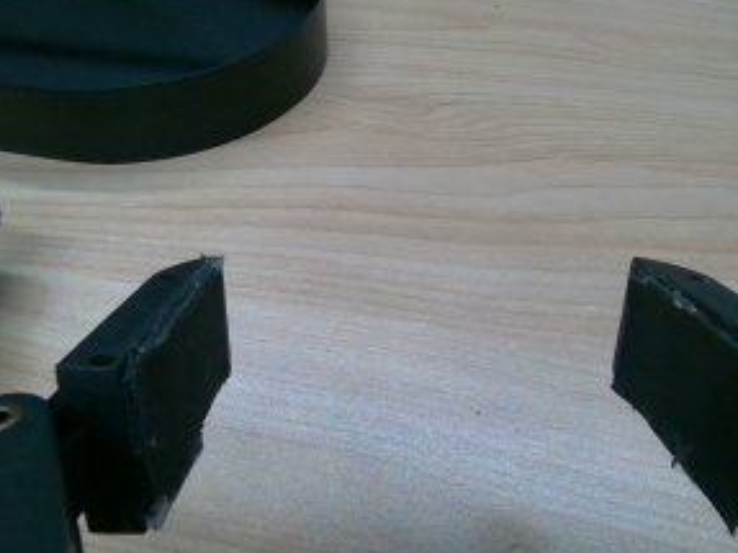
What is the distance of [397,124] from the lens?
8.48 inches

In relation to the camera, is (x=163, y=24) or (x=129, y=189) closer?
(x=129, y=189)

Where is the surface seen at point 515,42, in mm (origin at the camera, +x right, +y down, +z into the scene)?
(68, -109, 257)

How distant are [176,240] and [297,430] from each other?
3.00 inches

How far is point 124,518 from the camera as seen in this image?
0.228 feet

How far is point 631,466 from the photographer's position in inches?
5.15

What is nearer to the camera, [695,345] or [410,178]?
[695,345]

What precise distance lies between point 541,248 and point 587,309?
26mm

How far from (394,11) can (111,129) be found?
6.14 inches

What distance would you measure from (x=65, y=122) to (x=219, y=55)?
0.079 metres

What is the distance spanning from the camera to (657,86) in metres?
0.235

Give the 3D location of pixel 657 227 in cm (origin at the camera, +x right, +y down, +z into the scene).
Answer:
(9.4, -1.6, 18.1)

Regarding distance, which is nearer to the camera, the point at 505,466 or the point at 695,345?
the point at 695,345

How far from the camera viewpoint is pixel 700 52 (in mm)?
254

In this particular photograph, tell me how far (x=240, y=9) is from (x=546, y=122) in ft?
0.512

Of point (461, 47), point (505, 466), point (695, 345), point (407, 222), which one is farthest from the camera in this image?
point (461, 47)

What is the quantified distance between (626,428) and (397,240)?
0.083m

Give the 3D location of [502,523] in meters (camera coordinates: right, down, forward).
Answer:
(0.030, 0.055, 0.123)

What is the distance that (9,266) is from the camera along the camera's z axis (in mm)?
169

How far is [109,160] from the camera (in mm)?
197

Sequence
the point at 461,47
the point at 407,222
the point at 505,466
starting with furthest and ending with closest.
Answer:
the point at 461,47, the point at 407,222, the point at 505,466

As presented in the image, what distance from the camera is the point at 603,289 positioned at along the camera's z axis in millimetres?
165

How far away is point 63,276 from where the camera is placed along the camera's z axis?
0.544ft
